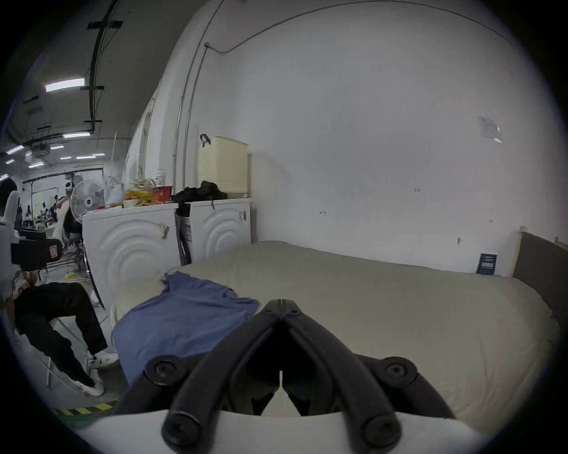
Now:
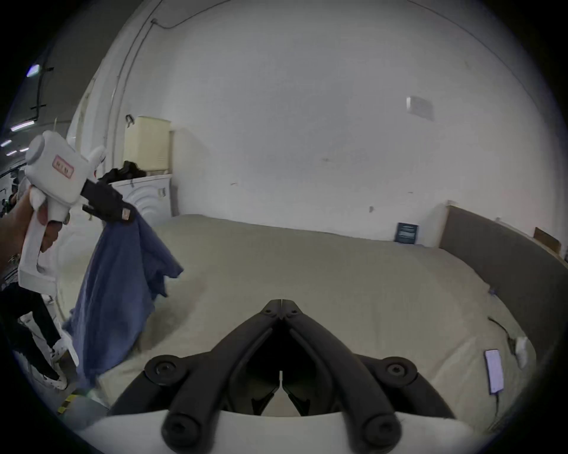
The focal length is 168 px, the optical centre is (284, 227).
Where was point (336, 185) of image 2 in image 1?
[428, 216]
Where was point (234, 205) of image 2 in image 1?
[322, 234]
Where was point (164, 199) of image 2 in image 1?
[245, 224]
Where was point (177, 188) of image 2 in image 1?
[257, 212]
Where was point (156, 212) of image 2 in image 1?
[236, 236]
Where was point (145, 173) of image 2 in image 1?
[226, 195]
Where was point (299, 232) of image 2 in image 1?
[393, 266]
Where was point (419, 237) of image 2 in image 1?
[497, 267]
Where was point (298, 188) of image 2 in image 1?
[392, 219]
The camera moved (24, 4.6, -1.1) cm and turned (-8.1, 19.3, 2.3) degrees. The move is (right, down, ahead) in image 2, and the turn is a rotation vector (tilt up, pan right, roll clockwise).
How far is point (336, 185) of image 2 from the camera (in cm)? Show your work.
In image 1: (428, 216)
Lens distortion: too large to triangulate
Depth ≈ 102.1 cm
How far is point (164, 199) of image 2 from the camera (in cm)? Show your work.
In image 1: (245, 224)
Lens distortion: too large to triangulate
Depth ≈ 116.5 cm
